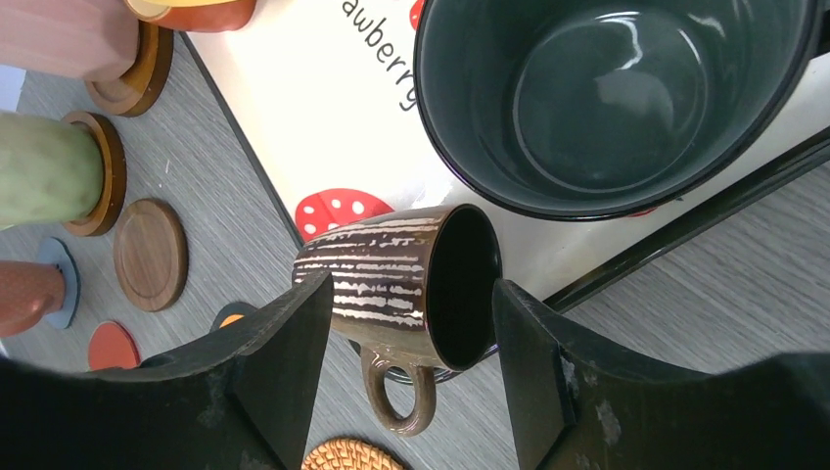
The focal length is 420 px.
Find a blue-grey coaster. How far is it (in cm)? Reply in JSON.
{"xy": [53, 252], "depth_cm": 41.0}
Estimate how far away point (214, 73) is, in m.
0.27
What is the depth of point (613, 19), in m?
0.17
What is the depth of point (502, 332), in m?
0.13
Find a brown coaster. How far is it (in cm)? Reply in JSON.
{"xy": [151, 242], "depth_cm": 32.8}
